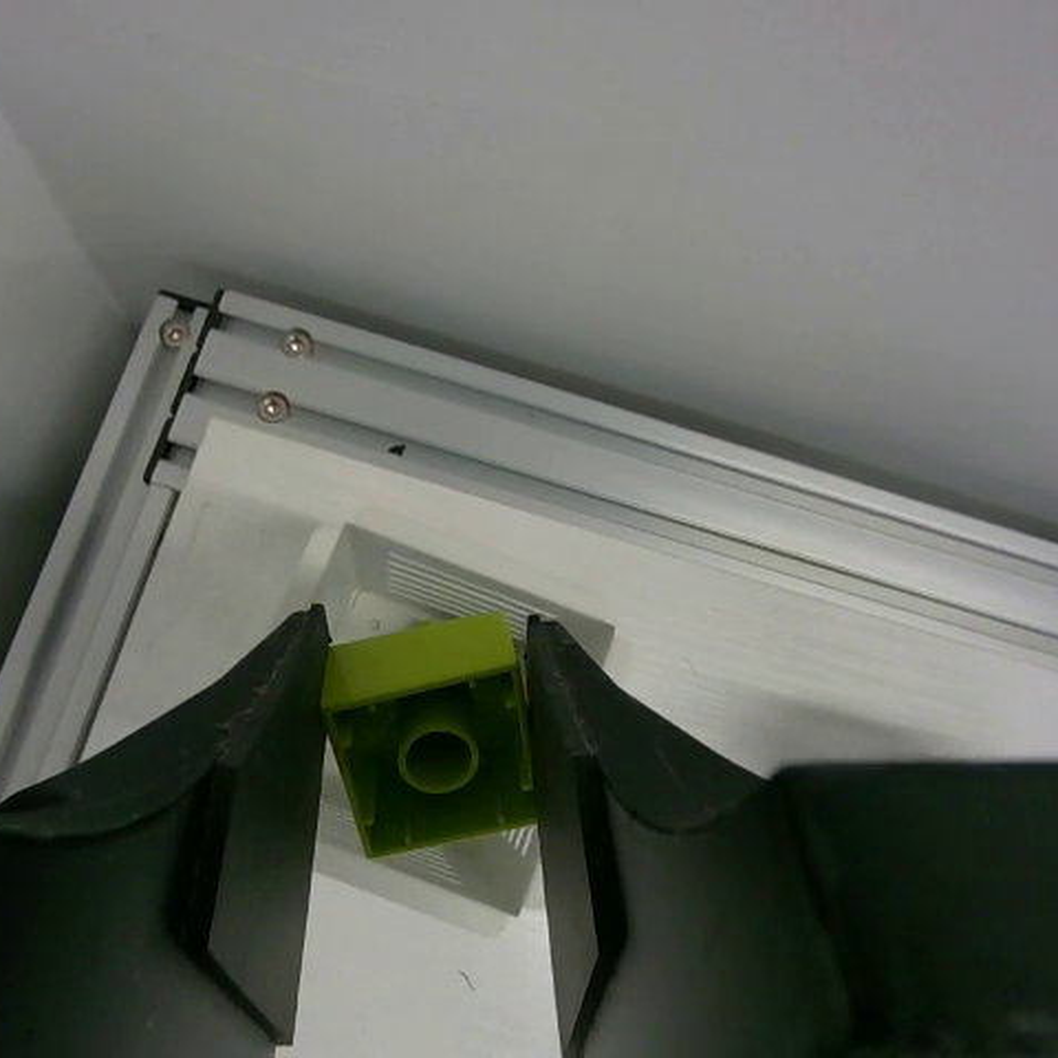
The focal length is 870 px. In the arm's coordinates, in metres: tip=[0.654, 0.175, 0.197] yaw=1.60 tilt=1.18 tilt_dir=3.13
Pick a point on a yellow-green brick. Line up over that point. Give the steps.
Yellow-green brick: pixel (430, 759)
Going straight down, the gripper lands at: (430, 637)
Gap right in the picture ≈ 0.000 m
Gap up in the picture ≈ -0.020 m
Picture right, in the arm's axes = (cos(yaw), sin(yaw)) = (cos(1.60), sin(1.60)) = (-0.029, 1.000)
Picture up, in the arm's axes = (-sin(yaw), cos(yaw)) = (-1.000, -0.029)
Move = gap right × picture right + gap up × picture up = 0.000 × (-0.029, 1.000) + (-0.020) × (-1.000, -0.029) = (0.020, 0.001) m
Target = tip + move = (0.654, 0.175) + (0.020, 0.001) = (0.674, 0.176) m
Length of the move = √(0.020² + 0.001²) = 0.02002 m
Lined up before moving (within 0.02 m)? 0.02002 ≥ 0.02, so no
